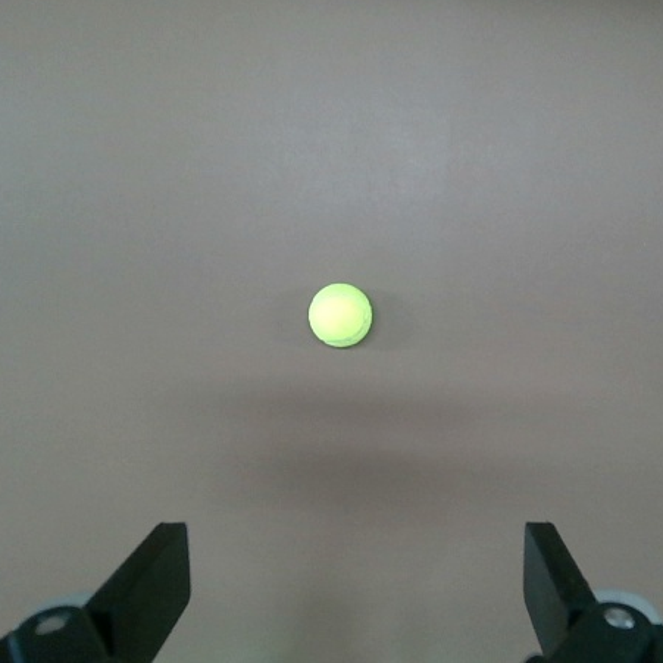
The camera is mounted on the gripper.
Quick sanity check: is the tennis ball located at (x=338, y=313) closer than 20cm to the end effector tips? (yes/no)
no
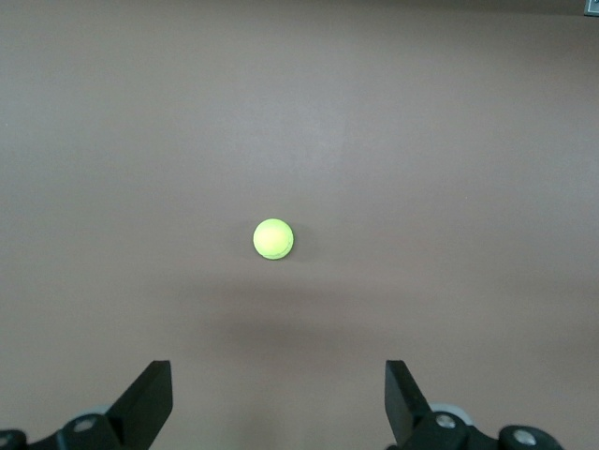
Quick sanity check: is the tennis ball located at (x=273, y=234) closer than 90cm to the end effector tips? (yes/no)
yes
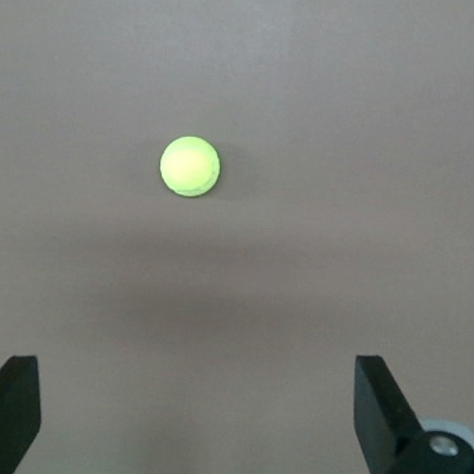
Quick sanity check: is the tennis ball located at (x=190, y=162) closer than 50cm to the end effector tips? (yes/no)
yes
